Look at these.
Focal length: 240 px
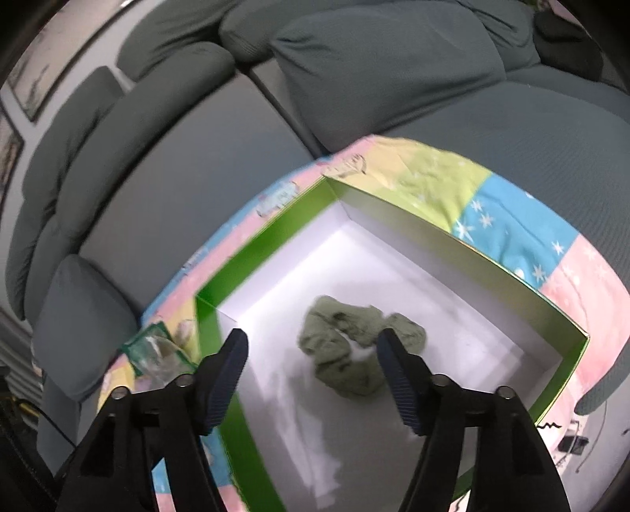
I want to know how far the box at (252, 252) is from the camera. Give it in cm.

About 25.7 cm.

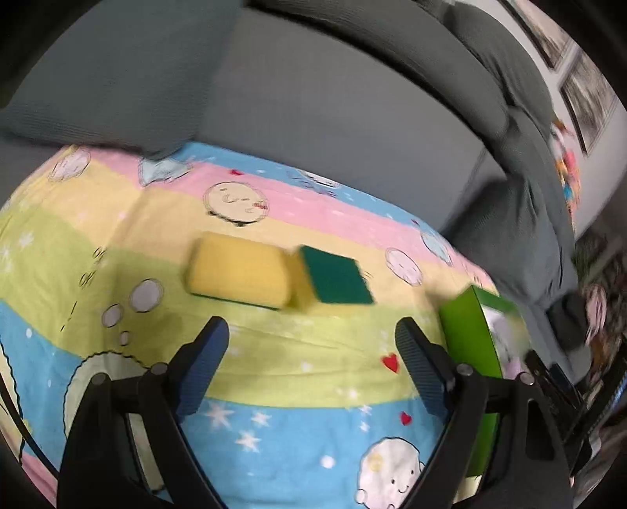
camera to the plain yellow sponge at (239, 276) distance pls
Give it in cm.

About 20.9 cm.

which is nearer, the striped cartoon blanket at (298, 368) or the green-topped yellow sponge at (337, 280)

The striped cartoon blanket.

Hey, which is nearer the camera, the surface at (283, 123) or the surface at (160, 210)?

The surface at (160, 210).

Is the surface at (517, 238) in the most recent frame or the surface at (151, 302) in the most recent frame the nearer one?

The surface at (151, 302) in the most recent frame.

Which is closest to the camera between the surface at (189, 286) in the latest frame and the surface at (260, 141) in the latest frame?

The surface at (189, 286) in the latest frame.

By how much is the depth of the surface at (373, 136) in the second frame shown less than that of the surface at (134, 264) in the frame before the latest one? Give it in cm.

10.9 cm.

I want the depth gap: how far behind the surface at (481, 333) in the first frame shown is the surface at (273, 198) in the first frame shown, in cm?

About 34.2 cm.

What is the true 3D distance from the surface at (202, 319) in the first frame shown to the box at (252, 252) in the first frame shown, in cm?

About 8.9 cm.

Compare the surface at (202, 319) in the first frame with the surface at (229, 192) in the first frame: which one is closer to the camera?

The surface at (202, 319) in the first frame.

